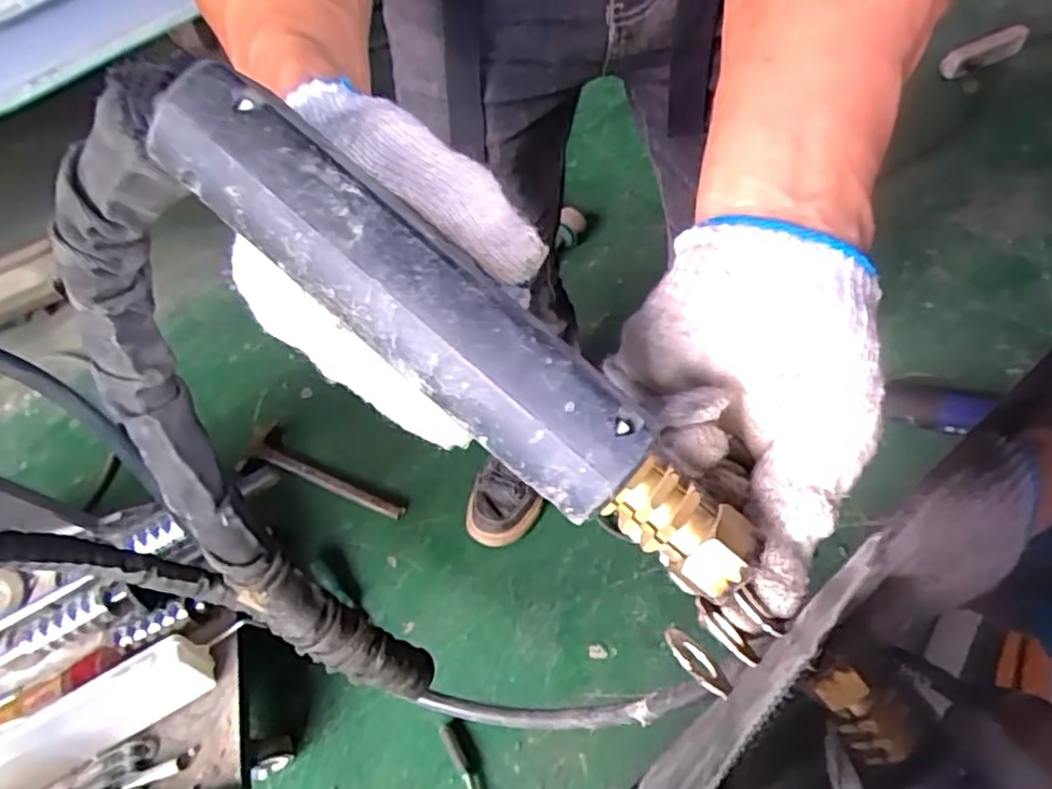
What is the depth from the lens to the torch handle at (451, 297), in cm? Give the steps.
Edges: (166, 88), (739, 574)
Physical size parallel to the image plane ~ 20.6 cm
Size in pixels = sqrt((739 - 166)**2 + (574 - 88)**2) = 751 px
Focal length ~ 720 px
Depth = focal length * physical size / size in pixels = 720 * 20.6 / 751 = 19.7 cm
